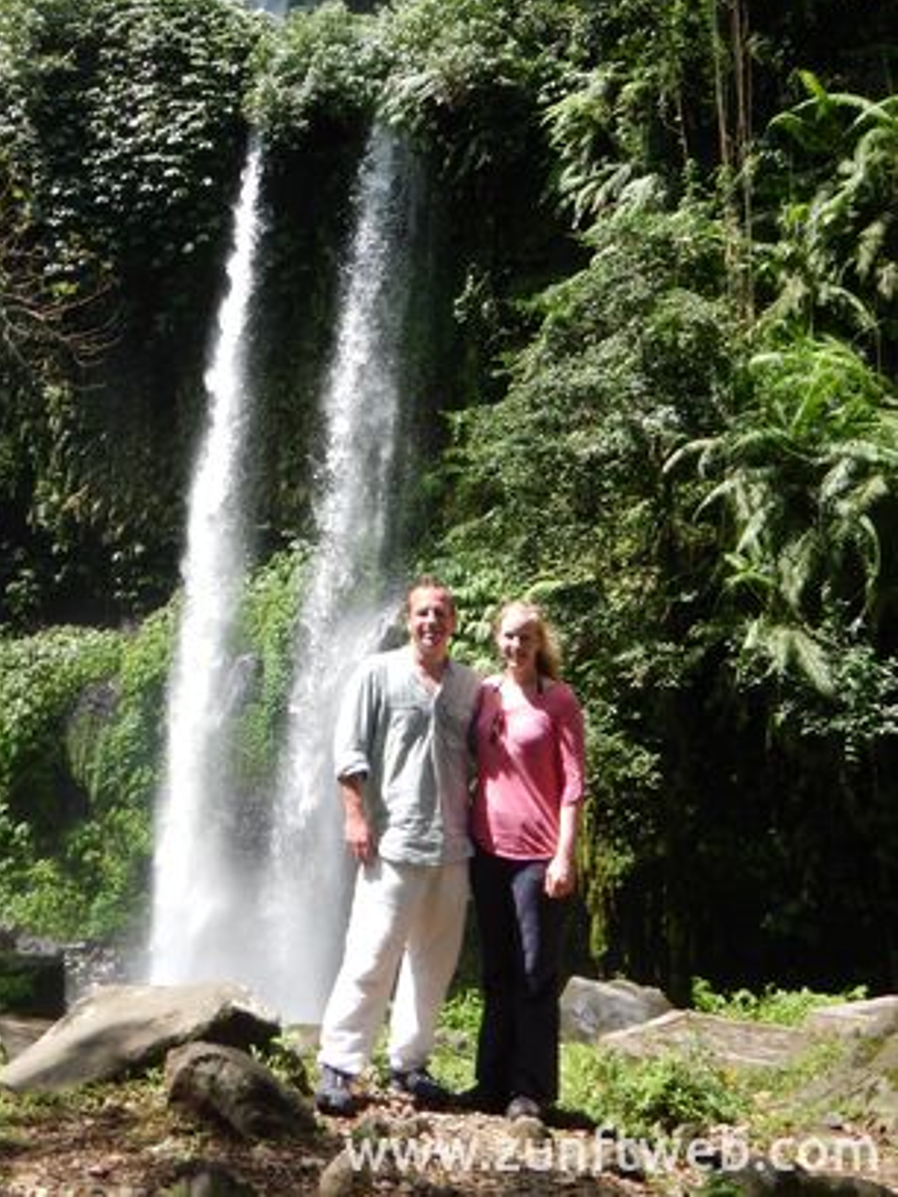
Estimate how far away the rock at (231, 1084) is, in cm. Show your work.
Opposite edges: (165, 1061), (315, 1130)
True size ≈ 41.9 cm
Size in the image = √((315 − 165)² + (1130 − 1061)²) = 165 px
Focal length ≈ 1340 px
Distance = focal length × true size / size in the image = 1340 × 41.9 / 165 = 340.3 cm
